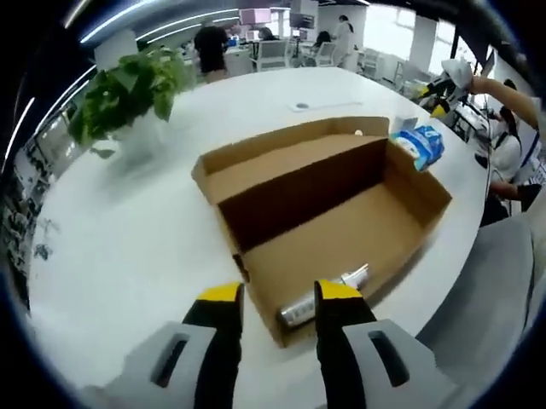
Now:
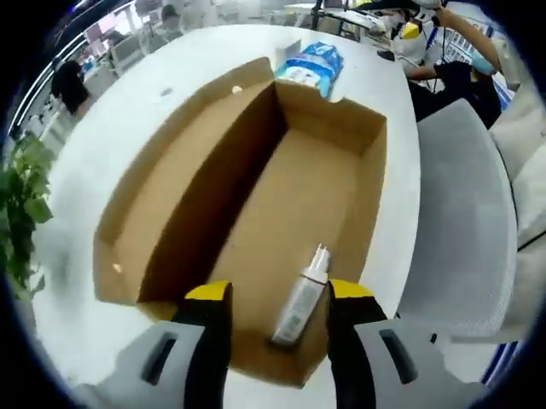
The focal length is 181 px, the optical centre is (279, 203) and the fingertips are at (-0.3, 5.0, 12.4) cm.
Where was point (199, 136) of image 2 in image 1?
[314, 149]
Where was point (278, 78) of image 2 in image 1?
[390, 138]
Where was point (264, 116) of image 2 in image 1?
[367, 161]
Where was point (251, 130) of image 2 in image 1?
[351, 166]
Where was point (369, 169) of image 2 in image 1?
[421, 236]
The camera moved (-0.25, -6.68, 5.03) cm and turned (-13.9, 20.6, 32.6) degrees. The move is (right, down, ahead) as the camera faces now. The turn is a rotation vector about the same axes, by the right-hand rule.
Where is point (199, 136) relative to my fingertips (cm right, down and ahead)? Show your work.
Same point in image 1: (314, 149)
Lens distortion: too large to triangulate
Depth by eye ≈ 19.5 cm
Right of the camera ≈ -9.9 cm
Down from the camera ≈ -8.1 cm
Offset = (right, down, depth) - fingertips = (-9.9, -8.1, 19.5) - (-0.3, 5.0, 12.4) = (-9.6, -13.1, 7.1) cm
Between the fingers? no
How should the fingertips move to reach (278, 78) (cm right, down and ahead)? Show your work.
Same point in image 1: (390, 138)
Lens distortion: too large to triangulate
Depth by eye ≈ 19.5 cm
Right of the camera ≈ -0.1 cm
Down from the camera ≈ -16.2 cm
Offset = (right, down, depth) - fingertips = (-0.1, -16.2, 19.5) - (-0.3, 5.0, 12.4) = (0.2, -21.2, 7.1) cm
Between the fingers? no
